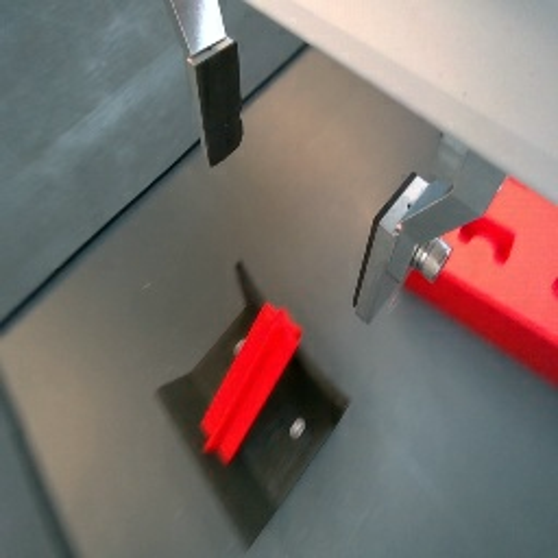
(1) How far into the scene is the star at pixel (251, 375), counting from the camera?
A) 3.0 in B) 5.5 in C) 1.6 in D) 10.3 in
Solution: D
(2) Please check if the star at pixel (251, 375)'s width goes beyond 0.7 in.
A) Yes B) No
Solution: A
